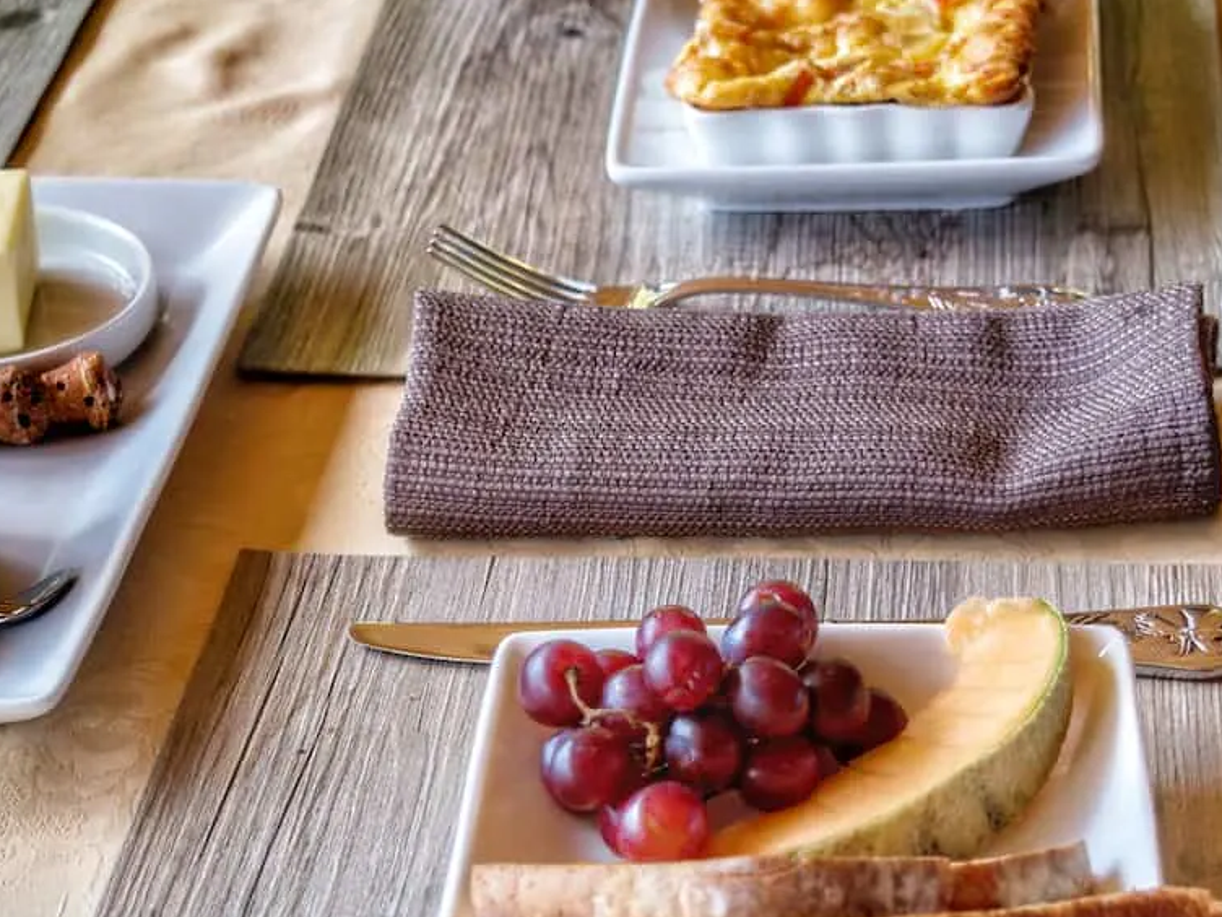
| the point at (122, 506) distance from viewpoint | 89.2 cm |
| the woven brown napkin range from camera | 89.3 cm |
| depth to the white rectangular plate at (876, 182) | 100.0 cm |
